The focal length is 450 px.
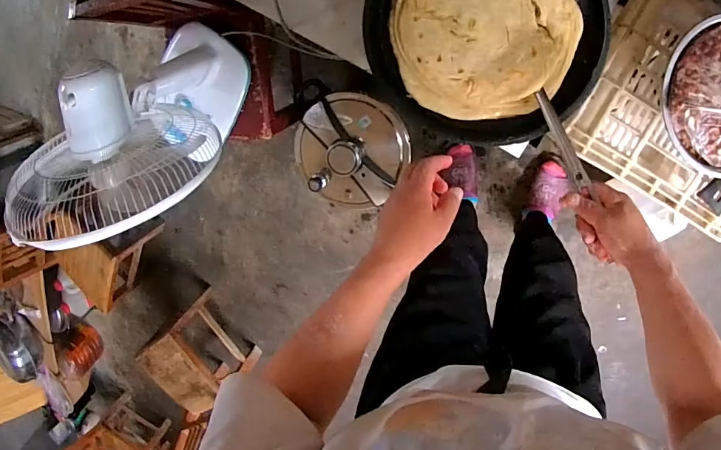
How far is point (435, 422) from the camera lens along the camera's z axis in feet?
1.046

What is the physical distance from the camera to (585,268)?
1.226m

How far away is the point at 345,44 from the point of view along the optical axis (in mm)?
636

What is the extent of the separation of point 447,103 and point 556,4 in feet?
0.626

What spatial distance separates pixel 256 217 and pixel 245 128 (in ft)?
1.478

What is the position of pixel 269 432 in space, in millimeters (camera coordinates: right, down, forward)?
(-79, 162, 328)

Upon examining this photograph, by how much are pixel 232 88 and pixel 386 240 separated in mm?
601

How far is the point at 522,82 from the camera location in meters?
0.504

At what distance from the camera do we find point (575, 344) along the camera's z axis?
2.189ft

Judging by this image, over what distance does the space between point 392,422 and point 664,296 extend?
308 millimetres

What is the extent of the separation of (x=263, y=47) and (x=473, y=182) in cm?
60.1

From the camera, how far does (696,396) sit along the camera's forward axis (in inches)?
12.53

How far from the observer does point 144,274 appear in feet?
5.211

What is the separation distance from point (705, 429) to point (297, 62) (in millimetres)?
1083

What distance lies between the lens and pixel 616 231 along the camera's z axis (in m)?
0.441

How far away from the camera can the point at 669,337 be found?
1.221ft

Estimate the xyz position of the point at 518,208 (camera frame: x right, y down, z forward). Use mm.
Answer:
(414, -42, 1137)

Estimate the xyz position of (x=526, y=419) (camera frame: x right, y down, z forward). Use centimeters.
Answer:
(11.8, 15.3, 30.9)
